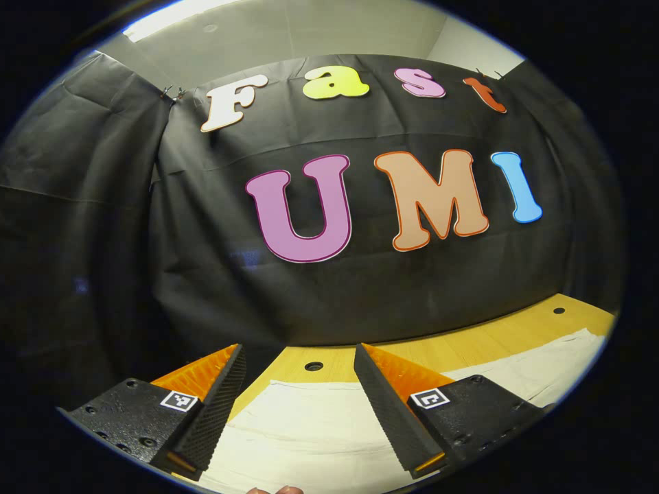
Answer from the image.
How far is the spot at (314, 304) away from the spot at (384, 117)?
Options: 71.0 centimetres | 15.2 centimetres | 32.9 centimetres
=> 71.0 centimetres
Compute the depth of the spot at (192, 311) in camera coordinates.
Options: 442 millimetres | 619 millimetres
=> 619 millimetres
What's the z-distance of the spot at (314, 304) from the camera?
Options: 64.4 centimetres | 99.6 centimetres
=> 64.4 centimetres
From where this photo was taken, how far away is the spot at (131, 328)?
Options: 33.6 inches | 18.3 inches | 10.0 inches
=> 18.3 inches
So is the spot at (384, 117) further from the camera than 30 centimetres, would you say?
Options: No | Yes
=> Yes
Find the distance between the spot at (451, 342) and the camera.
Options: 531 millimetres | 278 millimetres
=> 531 millimetres
